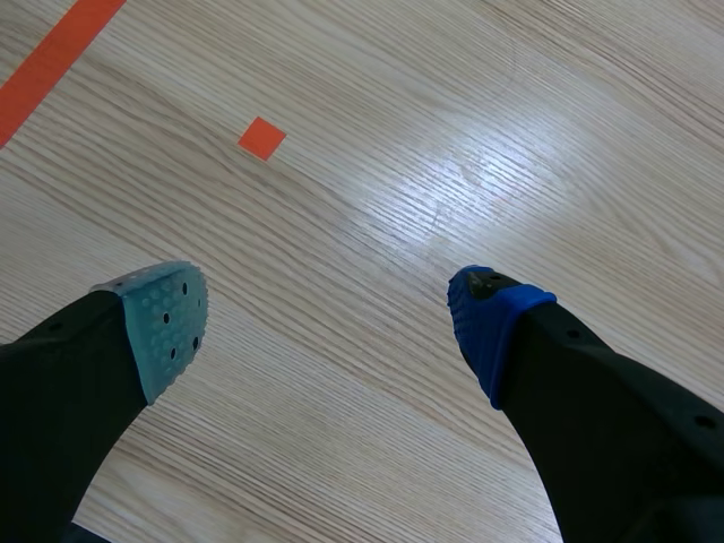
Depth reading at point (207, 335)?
around 22.9 cm
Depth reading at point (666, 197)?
around 29.0 cm
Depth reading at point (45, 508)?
around 7.4 cm
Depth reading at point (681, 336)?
around 27.9 cm
